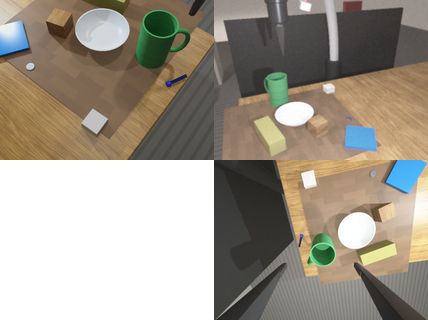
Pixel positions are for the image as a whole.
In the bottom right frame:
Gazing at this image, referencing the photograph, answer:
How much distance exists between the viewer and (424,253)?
0.377m

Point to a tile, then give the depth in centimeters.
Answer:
(405,174), 28.5 centimeters

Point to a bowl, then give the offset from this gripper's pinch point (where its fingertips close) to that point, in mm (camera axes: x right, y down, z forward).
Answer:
(357, 230), offset (136, -76, 195)

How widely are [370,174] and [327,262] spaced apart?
31.2 centimetres

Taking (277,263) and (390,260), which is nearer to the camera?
(390,260)

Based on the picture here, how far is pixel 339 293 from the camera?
141.5cm

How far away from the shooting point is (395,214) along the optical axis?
0.937 ft

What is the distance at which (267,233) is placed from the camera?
64.5cm

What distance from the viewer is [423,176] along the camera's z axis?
11.66 inches

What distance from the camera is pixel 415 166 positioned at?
27.9cm

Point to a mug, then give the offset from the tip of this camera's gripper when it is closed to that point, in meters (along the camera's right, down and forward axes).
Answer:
(322, 251), offset (0.005, 0.004, 0.209)

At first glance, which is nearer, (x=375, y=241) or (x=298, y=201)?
(x=298, y=201)

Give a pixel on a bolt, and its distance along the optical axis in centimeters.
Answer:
(300,240), 35.1 centimeters

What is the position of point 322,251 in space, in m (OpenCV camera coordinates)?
(0.006, 0.046, 0.351)

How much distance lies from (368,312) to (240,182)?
2234 mm

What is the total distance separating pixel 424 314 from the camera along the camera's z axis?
1551 mm

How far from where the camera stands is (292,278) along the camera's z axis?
1.337 meters

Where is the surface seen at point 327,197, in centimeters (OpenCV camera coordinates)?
(2.2, -14.7, 31.3)

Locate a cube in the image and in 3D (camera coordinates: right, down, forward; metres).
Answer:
(383, 212), at (0.196, -0.086, 0.284)

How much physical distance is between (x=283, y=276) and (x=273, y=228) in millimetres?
875

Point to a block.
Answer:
(308,179)

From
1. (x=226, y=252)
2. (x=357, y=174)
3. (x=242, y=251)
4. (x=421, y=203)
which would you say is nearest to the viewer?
(x=357, y=174)

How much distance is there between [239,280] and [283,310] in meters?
1.549
